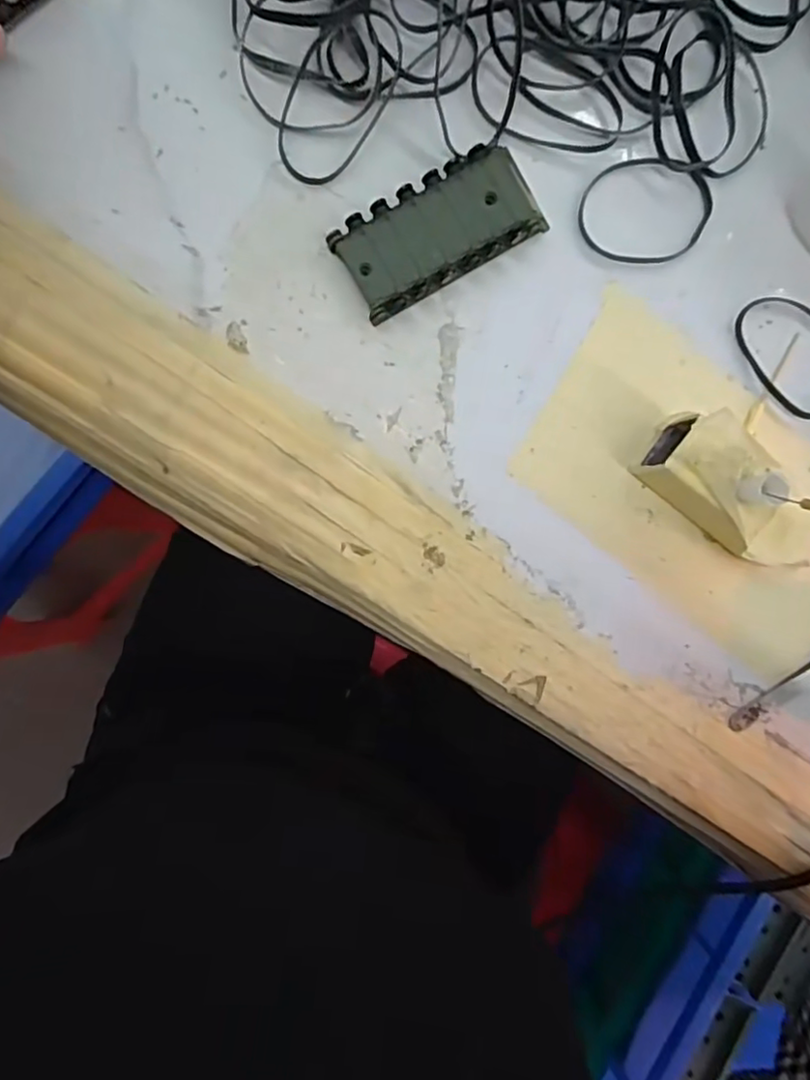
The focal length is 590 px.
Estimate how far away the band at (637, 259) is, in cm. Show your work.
Edges: (577, 210), (712, 210)
Actual span ≈ 6.5 cm
Apparent span = 712 - 577 = 135 px
Depth = focal length * actual span / apparent span = 590 * 6.5 / 135 = 28.4 cm
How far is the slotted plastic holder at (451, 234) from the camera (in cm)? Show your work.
Edges: (351, 277), (525, 180)
Actual span ≈ 9.1 cm
Apparent span = sqrt((525 - 351)^2 + (277 - 180)^2) = 199 px
Depth = focal length * actual span / apparent span = 590 * 9.1 / 199 = 27.0 cm
